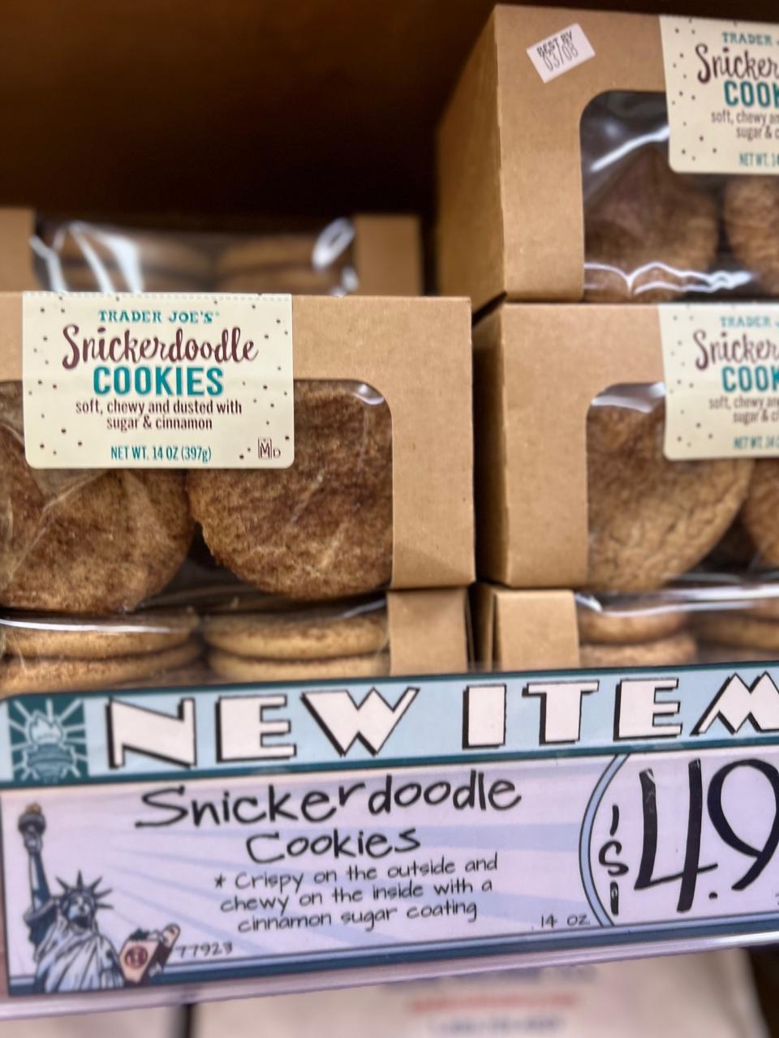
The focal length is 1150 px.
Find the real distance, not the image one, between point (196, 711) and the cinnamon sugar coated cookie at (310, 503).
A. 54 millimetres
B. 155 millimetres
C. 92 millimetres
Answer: C.
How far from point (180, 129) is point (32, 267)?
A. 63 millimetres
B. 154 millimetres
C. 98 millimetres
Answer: C.
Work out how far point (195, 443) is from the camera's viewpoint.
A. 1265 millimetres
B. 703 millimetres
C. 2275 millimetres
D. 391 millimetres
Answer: D.
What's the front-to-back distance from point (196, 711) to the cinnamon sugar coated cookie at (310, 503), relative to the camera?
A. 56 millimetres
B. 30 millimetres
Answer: A.
